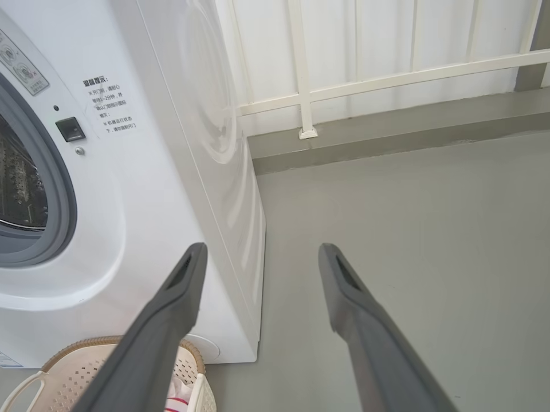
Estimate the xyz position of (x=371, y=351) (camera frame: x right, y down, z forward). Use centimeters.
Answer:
(2.3, 3.5, 6.6)

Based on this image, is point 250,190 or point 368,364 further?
point 250,190

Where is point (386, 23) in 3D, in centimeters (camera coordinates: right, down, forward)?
(39.2, -64.7, 106.7)

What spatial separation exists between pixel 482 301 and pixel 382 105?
0.954m

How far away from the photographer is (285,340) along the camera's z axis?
0.534m

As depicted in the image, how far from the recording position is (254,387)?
467mm

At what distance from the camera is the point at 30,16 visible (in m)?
0.203

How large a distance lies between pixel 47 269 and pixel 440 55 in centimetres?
136.0

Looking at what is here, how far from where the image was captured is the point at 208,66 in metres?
0.442

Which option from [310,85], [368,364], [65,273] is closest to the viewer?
[368,364]

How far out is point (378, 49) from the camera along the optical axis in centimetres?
111.0

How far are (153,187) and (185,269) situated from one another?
218 millimetres

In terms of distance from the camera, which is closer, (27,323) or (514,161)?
(27,323)

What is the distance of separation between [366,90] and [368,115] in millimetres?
161

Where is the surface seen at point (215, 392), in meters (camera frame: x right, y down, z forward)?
(-0.107, 0.334, 0.466)

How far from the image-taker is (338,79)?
1167 mm

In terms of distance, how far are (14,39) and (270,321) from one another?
56.4cm

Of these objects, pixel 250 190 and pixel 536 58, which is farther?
pixel 536 58

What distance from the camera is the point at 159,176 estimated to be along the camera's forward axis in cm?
27.5

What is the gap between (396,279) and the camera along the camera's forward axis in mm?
618

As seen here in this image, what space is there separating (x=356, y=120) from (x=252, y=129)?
45.2 cm

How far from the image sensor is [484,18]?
1.061m

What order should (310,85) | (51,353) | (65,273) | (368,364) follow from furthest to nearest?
(310,85) > (51,353) > (65,273) > (368,364)
